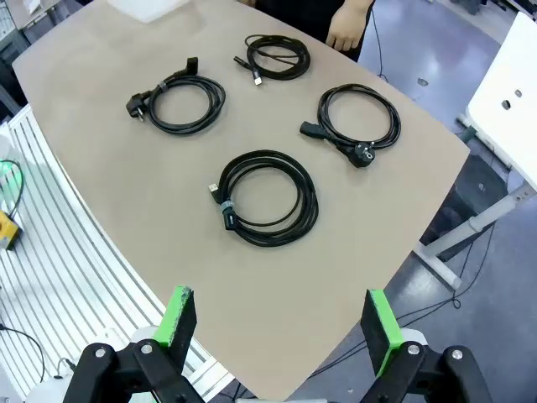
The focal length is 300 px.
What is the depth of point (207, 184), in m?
0.487
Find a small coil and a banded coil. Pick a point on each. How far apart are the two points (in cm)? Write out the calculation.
Small coil: at (273, 56), depth ≈ 58.9 cm
Banded coil: at (267, 197), depth ≈ 47.9 cm
Gap in the image plane ≈ 30.5 cm
Depth gap = 58.9 − 47.9 = 11.0 cm
Total distance = √(gap in the image plane² + depth gap²) = √(30.5² + 11.0²) = 32.4 cm
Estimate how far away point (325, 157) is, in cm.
50.7
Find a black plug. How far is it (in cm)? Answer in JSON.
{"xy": [136, 105], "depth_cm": 51.4}
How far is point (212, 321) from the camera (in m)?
0.408
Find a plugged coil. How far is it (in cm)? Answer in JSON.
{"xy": [360, 122], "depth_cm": 53.5}
